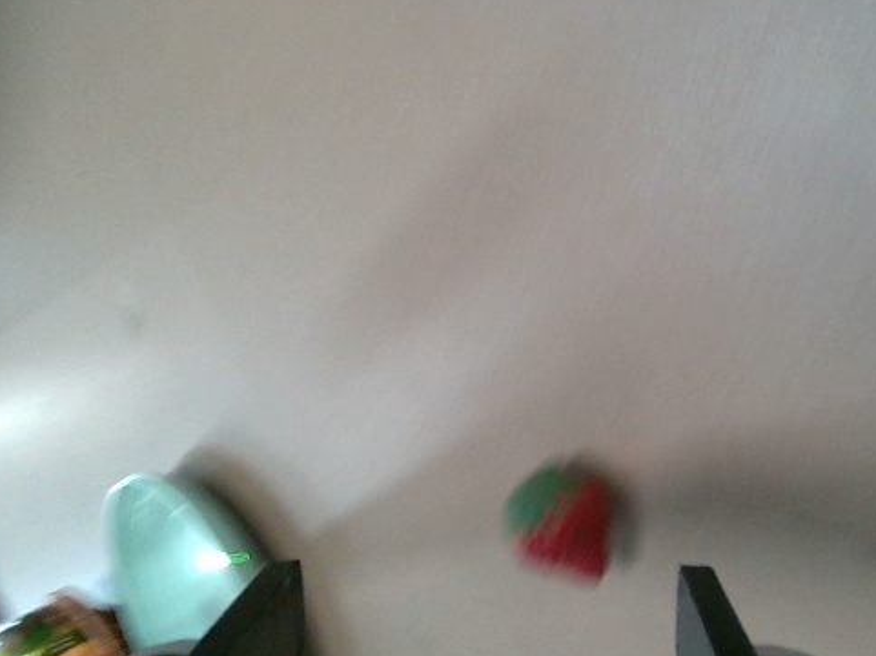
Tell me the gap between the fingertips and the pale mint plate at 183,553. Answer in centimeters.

37.0

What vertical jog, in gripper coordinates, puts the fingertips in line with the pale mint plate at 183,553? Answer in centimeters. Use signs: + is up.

-11.7

